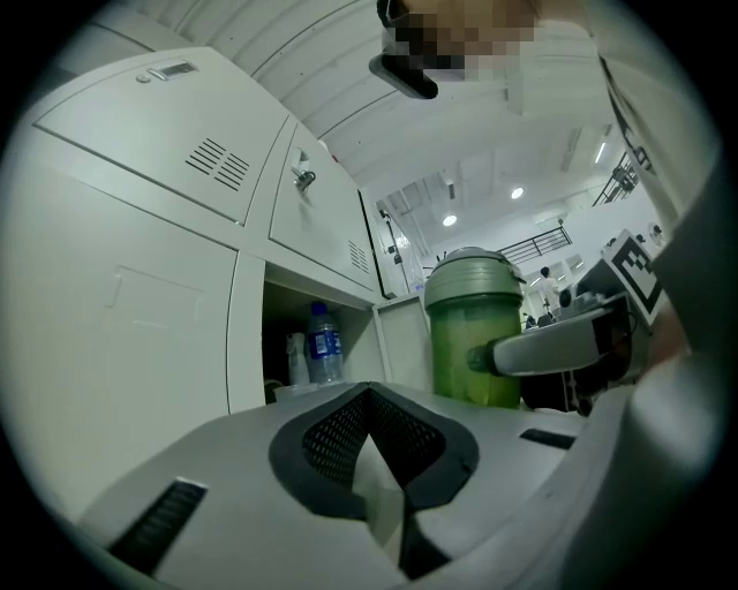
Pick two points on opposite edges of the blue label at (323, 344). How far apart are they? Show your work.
Real span ≈ 5.9 cm
Opposite edges: (309, 347), (339, 341)
Span in pixels = √((339 - 309)² + (347 - 341)²) = 31 px
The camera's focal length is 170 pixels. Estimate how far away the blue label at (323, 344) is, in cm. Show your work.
Distance from the camera = focal length × real span / span in pixels = 170 × 5.9 / 31 = 32.4 cm
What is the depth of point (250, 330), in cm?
12.8
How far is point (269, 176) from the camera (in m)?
0.194
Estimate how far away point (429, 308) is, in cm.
14.3
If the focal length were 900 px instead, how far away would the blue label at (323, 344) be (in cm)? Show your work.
Distance from the camera = focal length × real span / span in pixels = 900 × 5.9 / 31 = 171.3 cm
